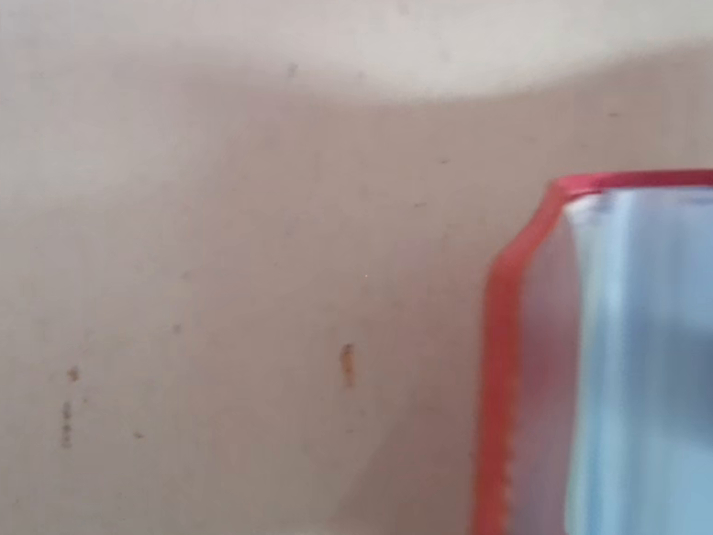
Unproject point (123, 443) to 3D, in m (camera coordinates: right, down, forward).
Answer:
(-0.055, 0.038, 0.144)

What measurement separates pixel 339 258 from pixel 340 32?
0.054 m

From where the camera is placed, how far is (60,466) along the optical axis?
142mm

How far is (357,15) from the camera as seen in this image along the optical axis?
0.514ft

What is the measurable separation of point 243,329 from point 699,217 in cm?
9.8

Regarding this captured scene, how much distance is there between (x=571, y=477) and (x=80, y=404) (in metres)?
0.108

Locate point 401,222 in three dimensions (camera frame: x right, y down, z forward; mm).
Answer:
(11, -11, 155)

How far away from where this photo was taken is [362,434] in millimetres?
151

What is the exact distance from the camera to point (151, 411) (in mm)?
145

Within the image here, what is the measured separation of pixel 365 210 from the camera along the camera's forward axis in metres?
0.154

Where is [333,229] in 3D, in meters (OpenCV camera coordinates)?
(-0.006, -0.009, 0.153)

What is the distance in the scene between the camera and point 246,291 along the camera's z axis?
149mm

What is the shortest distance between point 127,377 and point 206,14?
0.281ft

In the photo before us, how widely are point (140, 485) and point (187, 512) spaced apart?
0.012m

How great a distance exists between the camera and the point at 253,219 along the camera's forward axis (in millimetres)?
151

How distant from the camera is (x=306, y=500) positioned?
14.8 cm

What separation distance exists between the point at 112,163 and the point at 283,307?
0.053m

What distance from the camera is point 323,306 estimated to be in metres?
0.152
